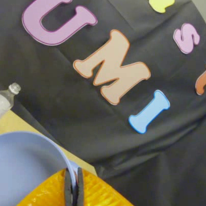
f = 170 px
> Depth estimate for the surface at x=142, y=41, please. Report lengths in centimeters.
91.6 cm.
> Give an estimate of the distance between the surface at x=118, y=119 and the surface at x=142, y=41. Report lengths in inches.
21.9 in.
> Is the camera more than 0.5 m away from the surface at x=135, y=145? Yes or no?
Yes.
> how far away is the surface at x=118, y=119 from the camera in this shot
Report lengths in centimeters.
101.9 cm.
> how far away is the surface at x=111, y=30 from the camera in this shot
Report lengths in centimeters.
83.4 cm.
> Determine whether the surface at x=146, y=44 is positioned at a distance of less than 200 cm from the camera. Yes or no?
Yes.
